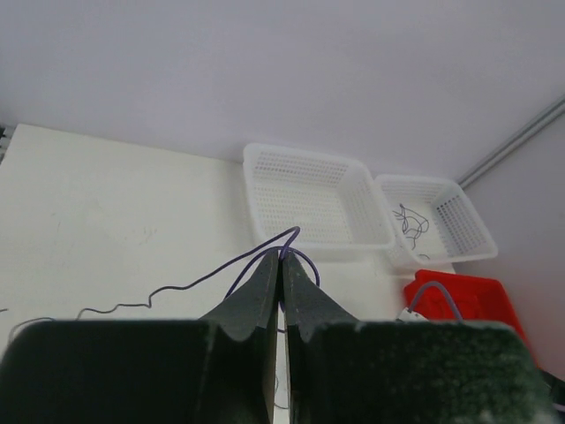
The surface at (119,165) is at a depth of 75.7 centimeters.
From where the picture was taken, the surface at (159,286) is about 64.6 centimeters away.
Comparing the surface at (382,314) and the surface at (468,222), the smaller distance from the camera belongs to the surface at (382,314).
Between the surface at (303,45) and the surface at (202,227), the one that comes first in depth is the surface at (303,45).
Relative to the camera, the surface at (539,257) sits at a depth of 85.8 centimeters.
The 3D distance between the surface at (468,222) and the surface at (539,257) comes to 21.4 centimeters.
